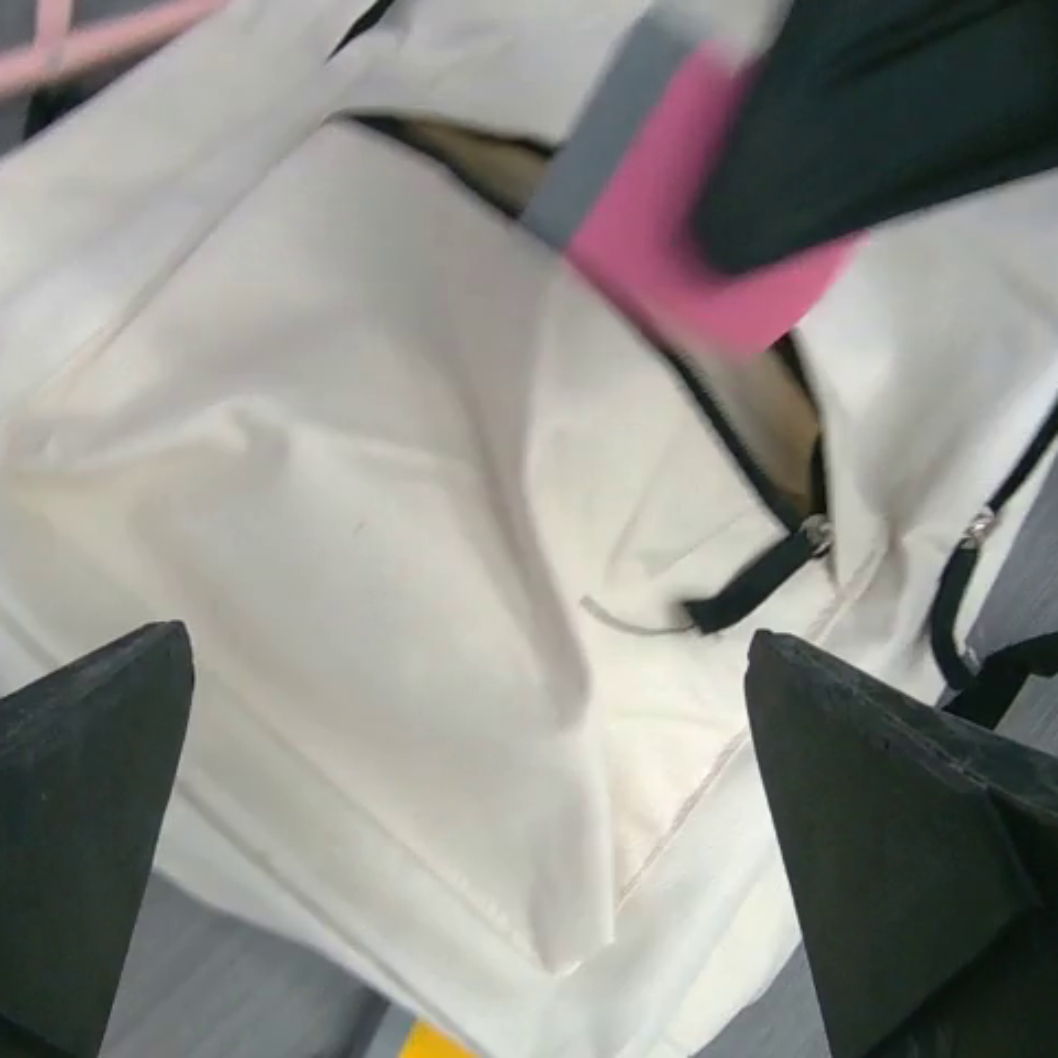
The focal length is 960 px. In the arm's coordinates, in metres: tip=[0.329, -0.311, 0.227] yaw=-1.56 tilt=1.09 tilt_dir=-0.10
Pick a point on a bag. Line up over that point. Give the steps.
Bag: pixel (232, 395)
Where the gripper would land: (378, 682)
Offset right in the picture ≈ -0.042 m
Offset up in the picture ≈ 0.076 m
Picture right, in the arm's axes = (cos(yaw), sin(yaw)) = (cos(-1.56), sin(-1.56)) = (0.011, -1.000)
Picture up, in the arm's axes = (-sin(yaw), cos(yaw)) = (1.000, 0.011)
Move = offset right × picture right + offset up × picture up = -0.042 × (0.011, -1.000) + 0.076 × (1.000, 0.011) = (0.076, 0.043) m
New position = tip + move = (0.329, -0.311) + (0.076, 0.043) = (0.405, -0.268) m
Distance to move = √(0.076² + 0.043²) = 0.087 m
Already lined up (within 0.02 m)? 0.087 ≥ 0.02, so no
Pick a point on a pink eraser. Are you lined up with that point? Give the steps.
Pink eraser: pixel (609, 208)
Where the gripper would land: (378, 682)
Offset right in the picture ≈ 0.026 m
Offset up in the picture ≈ 0.080 m
Picture right, in the arm's axes = (cos(yaw), sin(yaw)) = (cos(-1.56), sin(-1.56)) = (0.011, -1.000)
Picture up, in the arm's axes = (-sin(yaw), cos(yaw)) = (1.000, 0.011)
Move = offset right × picture right + offset up × picture up = 0.026 × (0.011, -1.000) + 0.080 × (1.000, 0.011) = (0.080, -0.025) m
New position = tip + move = (0.329, -0.311) + (0.080, -0.025) = (0.409, -0.336) m
Distance to move = √(0.080² + (-0.025)²) = 0.084 m
Lined up (within 0.02 m)? 0.084 ≥ 0.02, so no
